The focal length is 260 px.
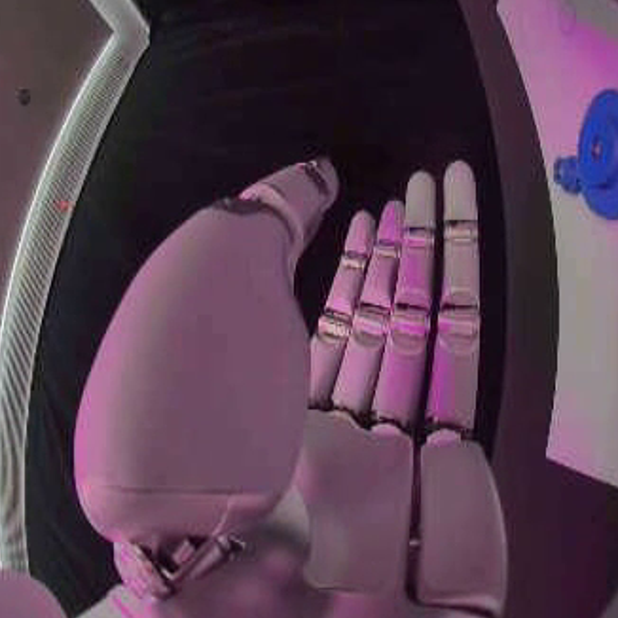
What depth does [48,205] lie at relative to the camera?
2.222ft

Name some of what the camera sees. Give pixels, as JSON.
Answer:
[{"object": "round blue gear", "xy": [611, 152]}]

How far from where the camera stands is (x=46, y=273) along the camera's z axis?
70.1cm

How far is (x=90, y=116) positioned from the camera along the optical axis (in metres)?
0.77

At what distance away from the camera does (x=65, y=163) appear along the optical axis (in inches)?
28.04

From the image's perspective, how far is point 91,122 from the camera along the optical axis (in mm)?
783

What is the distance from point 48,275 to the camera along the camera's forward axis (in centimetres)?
70.9

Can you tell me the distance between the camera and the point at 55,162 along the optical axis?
2.212ft

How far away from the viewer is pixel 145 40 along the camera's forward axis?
0.95 metres
